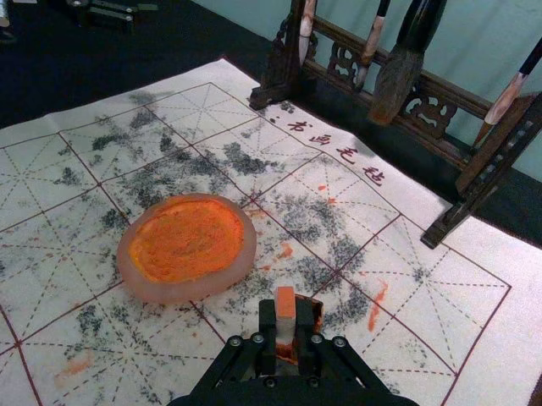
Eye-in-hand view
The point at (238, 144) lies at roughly 362 mm from the camera.
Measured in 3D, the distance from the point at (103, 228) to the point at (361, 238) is 214 mm.
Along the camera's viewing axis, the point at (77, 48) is 476 mm out.
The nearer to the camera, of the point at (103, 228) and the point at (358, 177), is the point at (103, 228).
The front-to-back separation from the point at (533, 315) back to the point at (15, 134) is 94 mm.
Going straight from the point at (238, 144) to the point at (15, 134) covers 229 mm.
